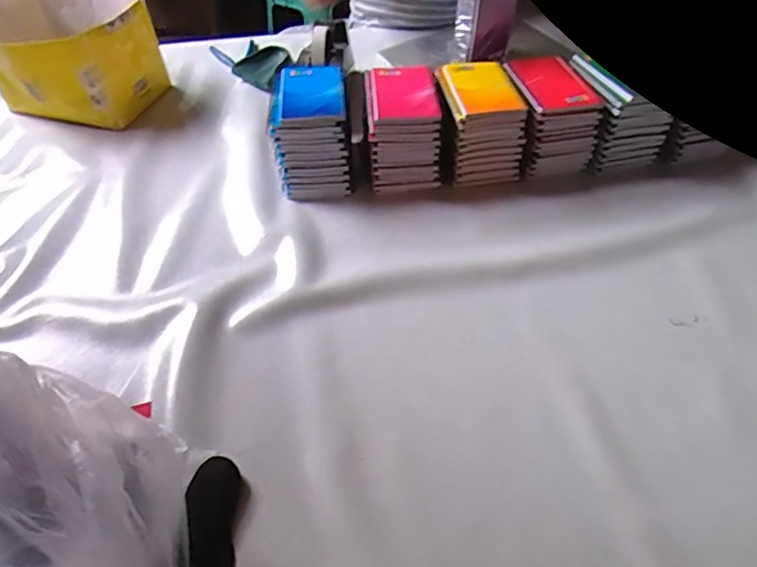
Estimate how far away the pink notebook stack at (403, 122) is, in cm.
73.0
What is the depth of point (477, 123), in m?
0.685
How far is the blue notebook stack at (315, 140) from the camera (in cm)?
72.4
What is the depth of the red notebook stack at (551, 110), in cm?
75.0
